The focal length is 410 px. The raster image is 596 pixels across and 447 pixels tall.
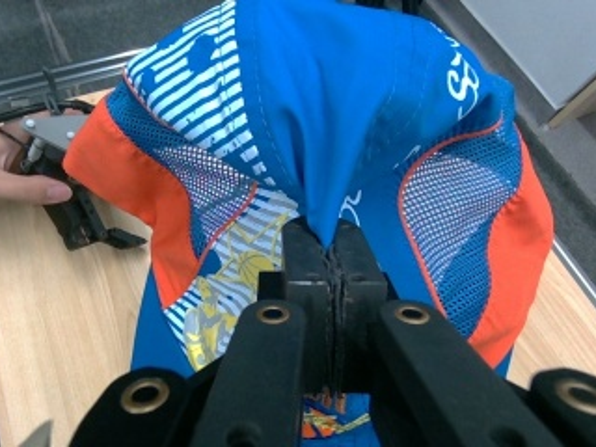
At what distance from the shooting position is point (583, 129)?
4.793 ft

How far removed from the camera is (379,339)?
70 mm

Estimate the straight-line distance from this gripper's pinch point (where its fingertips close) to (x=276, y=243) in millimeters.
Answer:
11

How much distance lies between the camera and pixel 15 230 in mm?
400

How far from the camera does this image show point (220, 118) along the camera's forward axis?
0.099 meters

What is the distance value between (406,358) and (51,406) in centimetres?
38.9

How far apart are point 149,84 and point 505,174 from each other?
10.5 cm

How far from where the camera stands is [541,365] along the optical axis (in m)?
0.433

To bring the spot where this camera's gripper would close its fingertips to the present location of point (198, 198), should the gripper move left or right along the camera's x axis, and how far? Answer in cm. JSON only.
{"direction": "left", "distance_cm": 3.5}

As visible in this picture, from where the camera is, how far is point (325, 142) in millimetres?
98

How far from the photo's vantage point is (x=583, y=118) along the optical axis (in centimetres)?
148.5

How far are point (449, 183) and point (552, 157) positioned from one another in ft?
4.949

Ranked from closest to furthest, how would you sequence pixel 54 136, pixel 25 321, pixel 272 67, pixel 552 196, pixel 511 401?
1. pixel 511 401
2. pixel 272 67
3. pixel 54 136
4. pixel 25 321
5. pixel 552 196

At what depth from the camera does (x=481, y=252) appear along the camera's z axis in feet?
0.417

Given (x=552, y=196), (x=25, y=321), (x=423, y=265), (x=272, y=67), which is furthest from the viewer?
(x=552, y=196)

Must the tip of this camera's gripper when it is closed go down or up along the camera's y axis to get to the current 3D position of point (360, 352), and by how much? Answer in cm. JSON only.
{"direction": "down", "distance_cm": 1.9}

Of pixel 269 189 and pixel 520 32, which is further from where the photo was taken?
pixel 520 32

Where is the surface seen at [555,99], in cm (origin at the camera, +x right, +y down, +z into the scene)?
(85.8, -41.3, 137.2)

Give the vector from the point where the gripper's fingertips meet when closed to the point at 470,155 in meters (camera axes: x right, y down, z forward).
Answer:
(0.045, -0.026, 0.006)

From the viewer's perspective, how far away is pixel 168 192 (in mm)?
128

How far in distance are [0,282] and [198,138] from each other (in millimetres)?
385

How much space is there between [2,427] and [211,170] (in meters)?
0.363

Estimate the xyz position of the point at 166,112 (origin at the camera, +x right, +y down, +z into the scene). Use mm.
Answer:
(-34, -28, 102)

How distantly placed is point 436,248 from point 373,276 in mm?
48

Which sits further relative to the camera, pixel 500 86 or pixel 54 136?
pixel 54 136

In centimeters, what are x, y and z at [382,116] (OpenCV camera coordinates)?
(2.0, -2.5, 9.7)

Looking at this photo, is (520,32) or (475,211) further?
(520,32)
